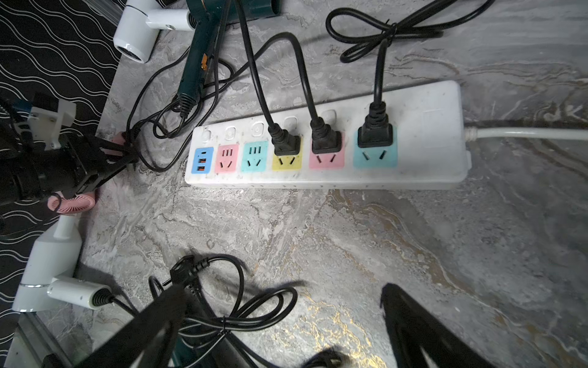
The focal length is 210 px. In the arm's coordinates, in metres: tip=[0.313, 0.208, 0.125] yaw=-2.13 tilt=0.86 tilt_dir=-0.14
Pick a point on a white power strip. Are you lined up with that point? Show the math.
White power strip: pixel (425, 160)
Spot straight below the gripper: (343, 274)
Offset right in the image ≈ 0.075 m
Offset up in the image ≈ 0.082 m
Image right, in the arm's axes = (cos(yaw), sin(yaw)) = (cos(-2.13), sin(-2.13)) = (-0.531, -0.848)
Image up, in the arm's axes = (-sin(yaw), cos(yaw)) = (0.848, -0.531)
Move = offset right × image right + offset up × image up = 0.075 × (-0.531, -0.848) + 0.082 × (0.848, -0.531) = (0.030, -0.107) m
Target = tip + move = (0.313, 0.208) + (0.030, -0.107) = (0.343, 0.101) m
Distance to move = √(0.030² + (-0.107)²) = 0.111 m
Lined up (within 0.02 m)? 0.111 ≥ 0.02, so no
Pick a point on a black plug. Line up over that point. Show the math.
Black plug: pixel (327, 143)
Spot straight below the gripper: (343, 274)
Offset right in the image ≈ 0.002 m
Offset up in the image ≈ 0.104 m
Image right, in the arm's axes = (cos(yaw), sin(yaw)) = (cos(-2.13), sin(-2.13)) = (-0.531, -0.848)
Image up, in the arm's axes = (-sin(yaw), cos(yaw)) = (0.848, -0.531)
Move = offset right × image right + offset up × image up = 0.002 × (-0.531, -0.848) + 0.104 × (0.848, -0.531) = (0.087, -0.057) m
Target = tip + move = (0.313, 0.208) + (0.087, -0.057) = (0.400, 0.151) m
Distance to move = √(0.087² + (-0.057)²) = 0.104 m
Lined up already (within 0.02 m)? 0.104 ≥ 0.02, so no
